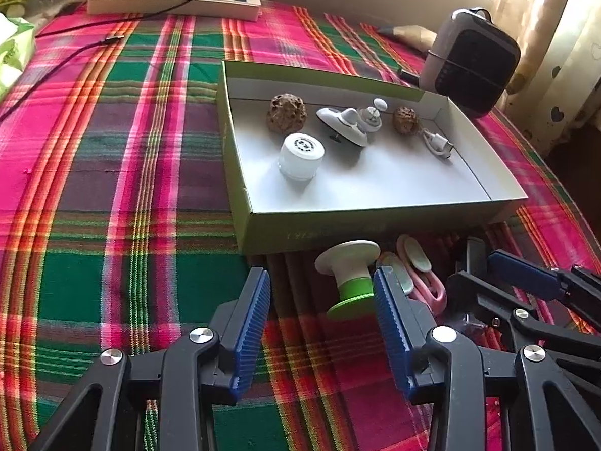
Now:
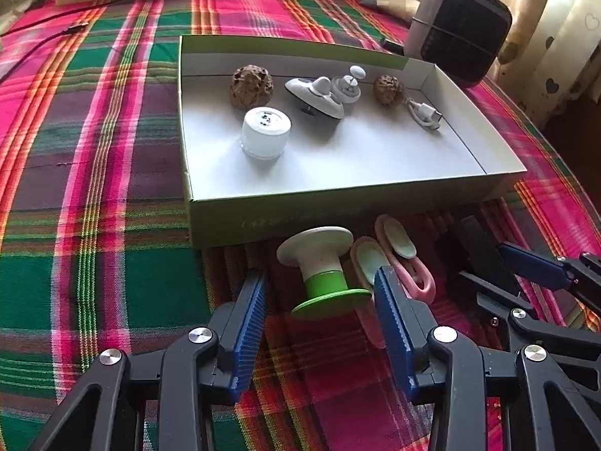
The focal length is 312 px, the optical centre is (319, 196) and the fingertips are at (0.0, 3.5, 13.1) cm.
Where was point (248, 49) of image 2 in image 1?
[283, 78]
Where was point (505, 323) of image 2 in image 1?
[507, 323]
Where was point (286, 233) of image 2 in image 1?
[323, 245]
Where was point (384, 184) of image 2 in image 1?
[404, 207]
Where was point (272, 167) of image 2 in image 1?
[305, 187]
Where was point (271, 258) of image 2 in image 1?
[307, 267]
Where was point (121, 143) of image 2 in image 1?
[167, 156]
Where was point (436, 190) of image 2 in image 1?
[447, 214]
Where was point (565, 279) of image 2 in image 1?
[559, 290]
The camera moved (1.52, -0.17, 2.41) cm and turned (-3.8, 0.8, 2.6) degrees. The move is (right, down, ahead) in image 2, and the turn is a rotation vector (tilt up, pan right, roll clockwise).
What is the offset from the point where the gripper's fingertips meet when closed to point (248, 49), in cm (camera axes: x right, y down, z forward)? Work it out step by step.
Match in image 1: (283, 78)
Lens distortion: too large to triangulate
Estimated depth ≈ 20.7 cm
Right of the camera ≈ -5.3 cm
Down from the camera ≈ -10.7 cm
From the fingertips = (right, down, depth) - fingertips = (-5.3, -10.7, 20.7) - (0.0, 3.5, 13.1) = (-5.3, -14.2, 7.6) cm
If I closed now, would that point be between the fingertips? no
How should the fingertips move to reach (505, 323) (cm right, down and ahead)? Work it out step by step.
Match in image 1: (507, 323)
Lens distortion: too large to triangulate
Estimated depth ≈ 11.9 cm
Right of the camera ≈ 8.8 cm
Down from the camera ≈ 6.0 cm
From the fingertips = (right, down, depth) - fingertips = (8.8, 6.0, 11.9) - (0.0, 3.5, 13.1) = (8.8, 2.5, -1.2) cm
If I closed now, would that point be between the fingertips? no
